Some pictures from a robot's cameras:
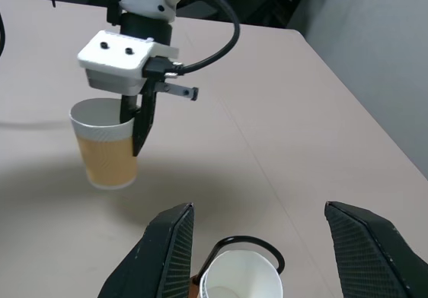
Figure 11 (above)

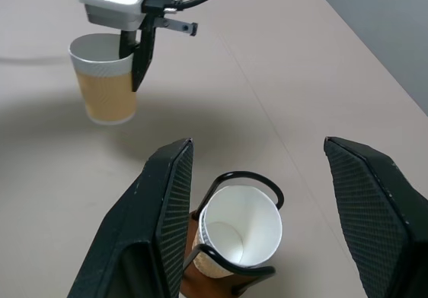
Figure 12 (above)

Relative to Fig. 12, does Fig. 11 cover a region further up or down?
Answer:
up
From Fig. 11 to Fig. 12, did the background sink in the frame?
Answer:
no
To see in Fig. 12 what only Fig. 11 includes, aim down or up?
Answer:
up
